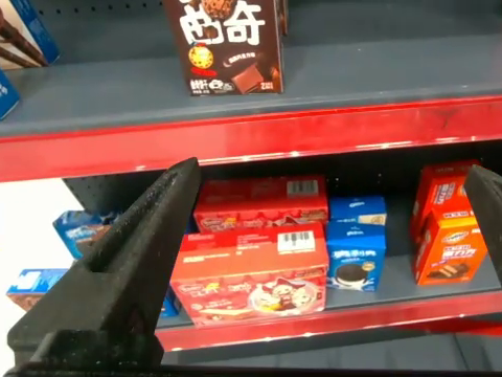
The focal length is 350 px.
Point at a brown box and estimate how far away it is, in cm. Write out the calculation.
Position in the image: (227, 32)
Opposite edges: (177, 47), (280, 47)
Apparent size = 280 - 177 = 103 px
Real size ≈ 8.7 cm
Distance from the camera = focal length · real size / apparent size = 350 · 8.7 / 103 = 29.6 cm
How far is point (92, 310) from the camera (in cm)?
7.0
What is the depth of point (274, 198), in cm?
61.1
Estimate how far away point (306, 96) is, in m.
0.321
